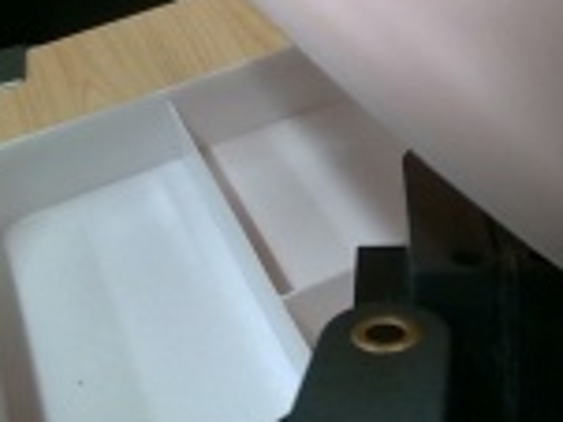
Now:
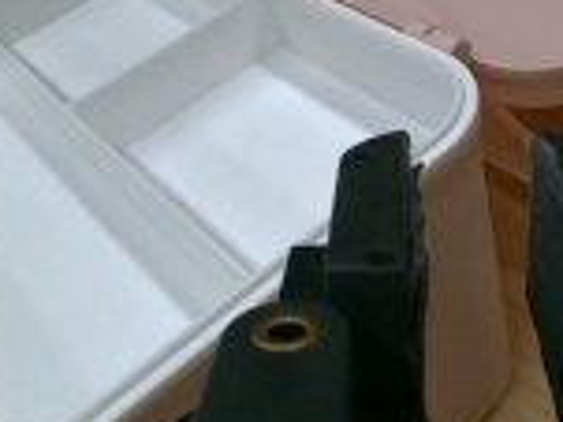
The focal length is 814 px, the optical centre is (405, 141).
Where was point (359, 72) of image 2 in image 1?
out of view
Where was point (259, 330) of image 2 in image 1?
on the gripper
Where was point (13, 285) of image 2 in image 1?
out of view
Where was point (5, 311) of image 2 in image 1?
out of view
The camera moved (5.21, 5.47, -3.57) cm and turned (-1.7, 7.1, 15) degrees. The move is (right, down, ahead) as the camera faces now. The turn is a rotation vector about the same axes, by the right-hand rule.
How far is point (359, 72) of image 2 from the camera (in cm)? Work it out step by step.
Match in image 1: out of view, so can't triangulate
Depth by eye: about 24.8 cm
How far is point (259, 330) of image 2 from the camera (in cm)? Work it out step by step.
Match in image 1: it moves with the camera, so can't triangulate
Depth by eye: about 7.0 cm
